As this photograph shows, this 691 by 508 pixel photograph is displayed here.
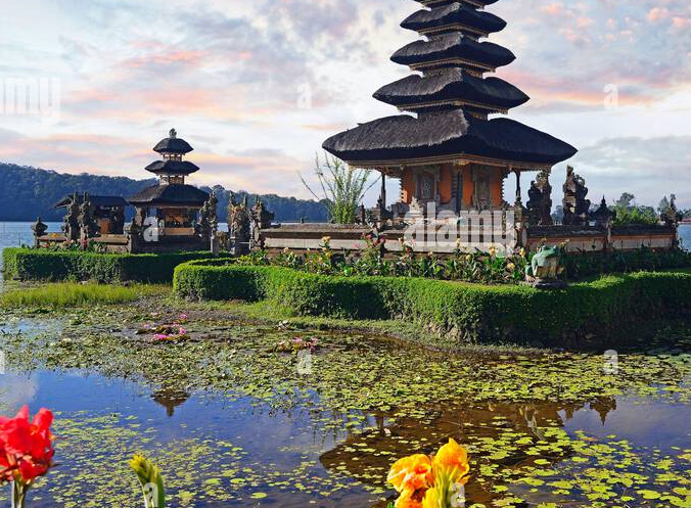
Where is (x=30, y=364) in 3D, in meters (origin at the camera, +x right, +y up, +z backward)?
(-6.28, -2.26, -15.61)

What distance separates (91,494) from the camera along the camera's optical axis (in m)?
7.84

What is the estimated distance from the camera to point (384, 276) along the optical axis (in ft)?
64.6

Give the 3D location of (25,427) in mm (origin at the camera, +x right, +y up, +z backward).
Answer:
(-860, -478, -2100)

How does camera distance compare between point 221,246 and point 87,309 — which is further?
point 221,246

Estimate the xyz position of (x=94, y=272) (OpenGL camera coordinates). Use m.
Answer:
(-10.83, -0.85, -33.61)

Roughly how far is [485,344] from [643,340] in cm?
430

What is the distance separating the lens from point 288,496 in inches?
298

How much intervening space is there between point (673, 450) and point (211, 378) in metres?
8.32

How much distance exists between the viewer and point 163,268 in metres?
32.7

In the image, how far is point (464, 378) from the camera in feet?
41.6

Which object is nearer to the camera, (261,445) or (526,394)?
(261,445)

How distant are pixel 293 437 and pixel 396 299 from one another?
31.0 feet

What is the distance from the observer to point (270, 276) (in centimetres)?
2322

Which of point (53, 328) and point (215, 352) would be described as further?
point (53, 328)

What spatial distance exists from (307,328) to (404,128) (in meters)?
10.7

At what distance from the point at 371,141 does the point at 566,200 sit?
25.0ft

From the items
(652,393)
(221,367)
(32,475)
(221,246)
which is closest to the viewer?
(32,475)

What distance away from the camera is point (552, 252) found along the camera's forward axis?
16041 millimetres

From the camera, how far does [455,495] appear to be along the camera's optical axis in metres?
1.54

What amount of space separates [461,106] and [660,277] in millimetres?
10625

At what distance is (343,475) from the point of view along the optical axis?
8.10 meters

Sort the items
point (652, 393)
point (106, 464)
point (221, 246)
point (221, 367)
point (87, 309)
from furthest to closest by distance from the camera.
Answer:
point (221, 246) → point (87, 309) → point (221, 367) → point (652, 393) → point (106, 464)
